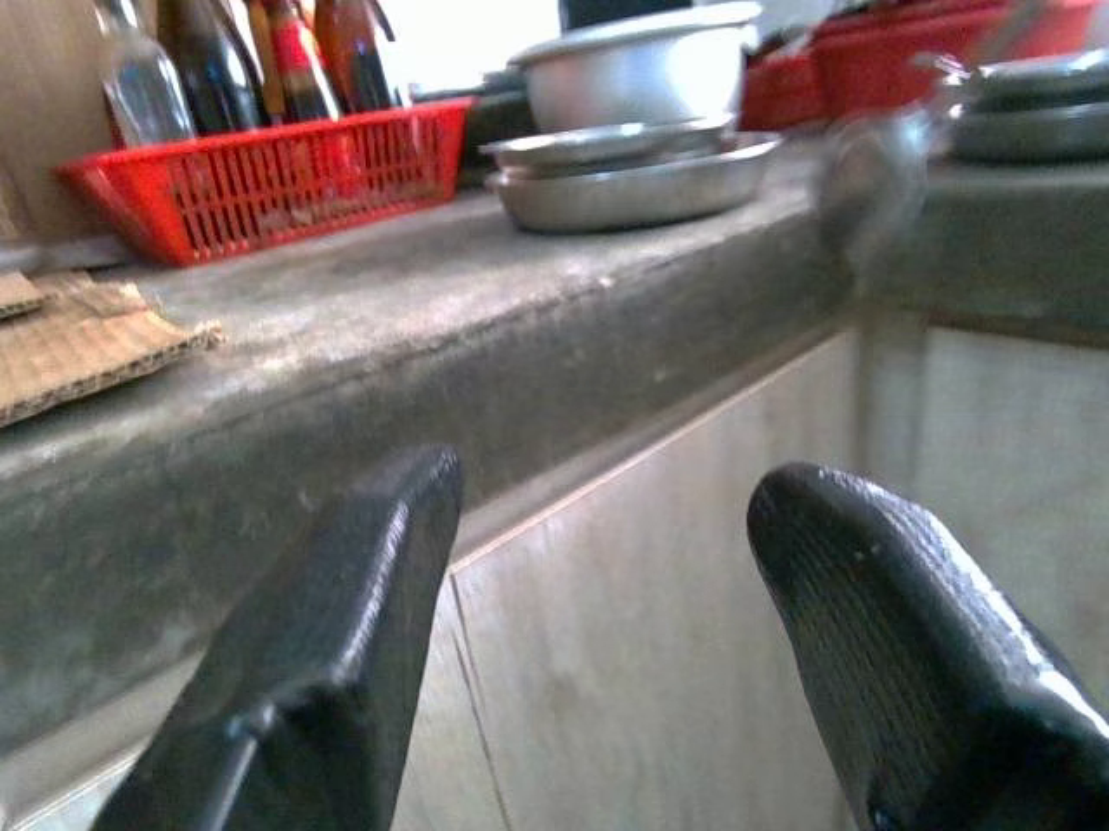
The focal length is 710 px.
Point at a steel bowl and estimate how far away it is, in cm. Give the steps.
Pixel: (664, 68)
Edges: (529, 88), (744, 56)
Apparent size = √((744 − 529)² + (88 − 56)²) = 217 px
Real size ≈ 19.2 cm
Distance = focal length × real size ÷ apparent size = 710 × 19.2 ÷ 217 = 62.8 cm
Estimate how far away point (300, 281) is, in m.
0.408
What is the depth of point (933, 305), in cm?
42.9
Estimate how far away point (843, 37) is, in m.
0.674
